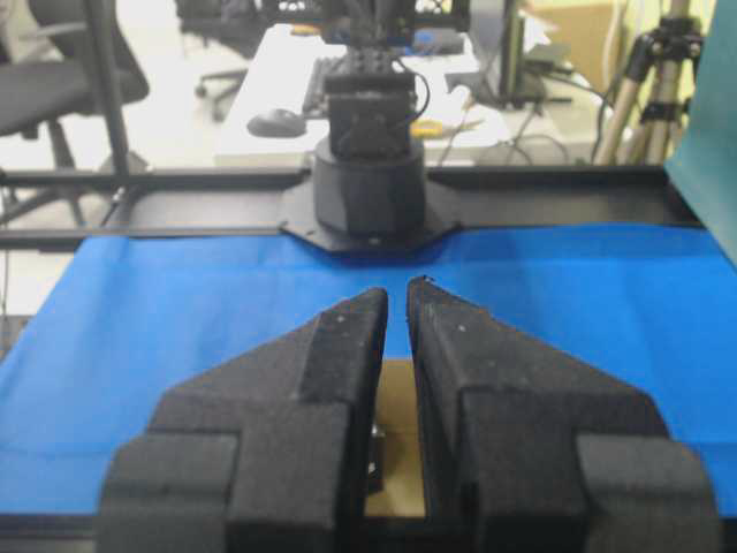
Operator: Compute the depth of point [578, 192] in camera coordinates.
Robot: 89.9 centimeters.
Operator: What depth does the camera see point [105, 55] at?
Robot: 83.6 centimeters.
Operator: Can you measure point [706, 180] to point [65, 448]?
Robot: 67.6 centimeters.
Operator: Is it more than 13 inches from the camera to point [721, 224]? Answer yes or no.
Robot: Yes.
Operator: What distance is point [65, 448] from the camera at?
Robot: 53.7 centimeters.
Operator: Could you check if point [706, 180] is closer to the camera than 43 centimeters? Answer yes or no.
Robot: No.
